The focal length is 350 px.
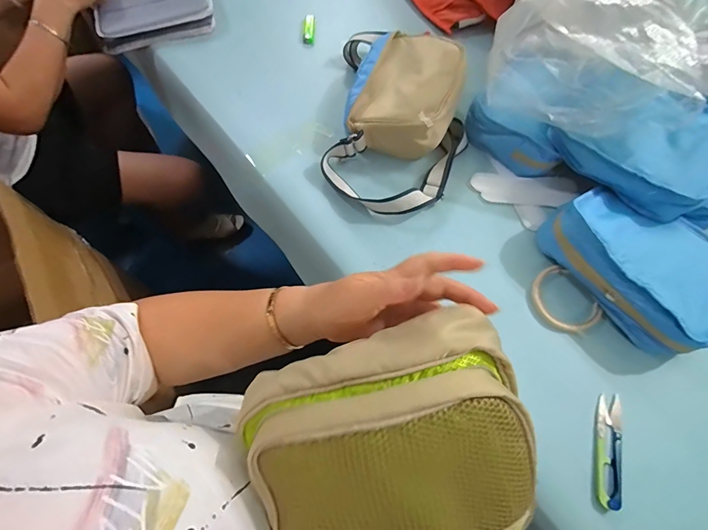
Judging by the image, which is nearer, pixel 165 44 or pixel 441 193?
pixel 441 193

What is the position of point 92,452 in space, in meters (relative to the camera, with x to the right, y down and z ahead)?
(-0.154, 0.110, 0.205)

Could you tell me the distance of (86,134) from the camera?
0.904 m

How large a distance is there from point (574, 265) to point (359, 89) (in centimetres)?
40.6

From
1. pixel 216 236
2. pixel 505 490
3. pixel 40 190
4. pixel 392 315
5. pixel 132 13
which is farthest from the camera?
pixel 216 236

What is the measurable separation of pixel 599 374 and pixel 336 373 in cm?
35.8

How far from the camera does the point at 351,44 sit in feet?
2.124

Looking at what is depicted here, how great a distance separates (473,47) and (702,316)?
24.04 inches

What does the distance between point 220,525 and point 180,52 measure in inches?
31.05

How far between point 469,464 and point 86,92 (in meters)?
1.342

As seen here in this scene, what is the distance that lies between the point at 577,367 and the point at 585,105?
0.351 m

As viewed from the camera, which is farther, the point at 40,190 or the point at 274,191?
the point at 40,190

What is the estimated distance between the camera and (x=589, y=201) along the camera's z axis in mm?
462

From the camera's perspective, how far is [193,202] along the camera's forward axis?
45.76 inches

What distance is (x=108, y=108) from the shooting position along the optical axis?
108.4 centimetres

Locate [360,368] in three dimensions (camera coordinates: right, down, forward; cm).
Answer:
(0.4, 7.3, 24.4)

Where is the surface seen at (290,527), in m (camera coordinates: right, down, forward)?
(-0.045, 0.184, 0.245)

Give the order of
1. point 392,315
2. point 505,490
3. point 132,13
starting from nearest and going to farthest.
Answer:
point 505,490 → point 392,315 → point 132,13

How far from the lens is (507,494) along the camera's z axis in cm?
22.9

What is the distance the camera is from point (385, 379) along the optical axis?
0.769 ft

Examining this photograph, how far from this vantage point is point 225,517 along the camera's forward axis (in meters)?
0.229

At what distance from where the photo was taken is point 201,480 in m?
0.232

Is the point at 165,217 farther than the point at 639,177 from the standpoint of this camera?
Yes
